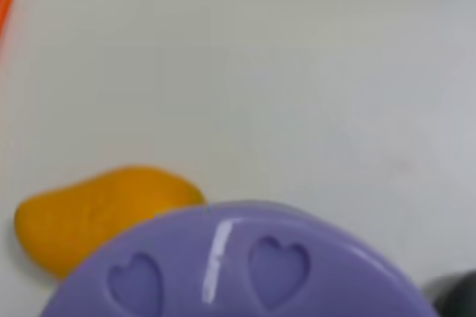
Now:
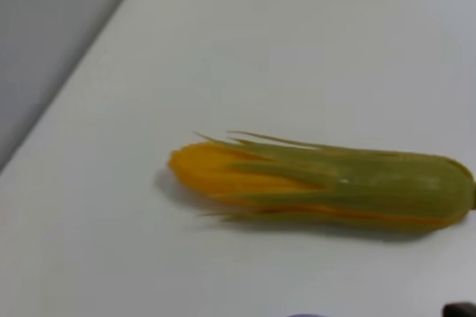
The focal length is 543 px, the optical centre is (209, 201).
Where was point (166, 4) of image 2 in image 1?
out of view
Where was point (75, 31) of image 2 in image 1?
out of view
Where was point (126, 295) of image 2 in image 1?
[199, 51]
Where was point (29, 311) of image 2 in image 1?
[113, 70]
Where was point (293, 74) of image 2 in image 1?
out of view
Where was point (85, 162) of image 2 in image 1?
out of view
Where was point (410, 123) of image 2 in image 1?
out of view
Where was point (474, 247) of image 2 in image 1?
out of view
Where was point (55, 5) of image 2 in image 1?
out of view
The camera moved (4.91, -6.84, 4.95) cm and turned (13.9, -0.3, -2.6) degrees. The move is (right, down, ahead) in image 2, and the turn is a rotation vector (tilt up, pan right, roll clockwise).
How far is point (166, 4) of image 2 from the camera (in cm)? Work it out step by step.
Same point in image 1: out of view, so can't triangulate
Depth ~ 45.4 cm
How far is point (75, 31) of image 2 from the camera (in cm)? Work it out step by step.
Same point in image 1: out of view, so can't triangulate
Depth ~ 45.4 cm
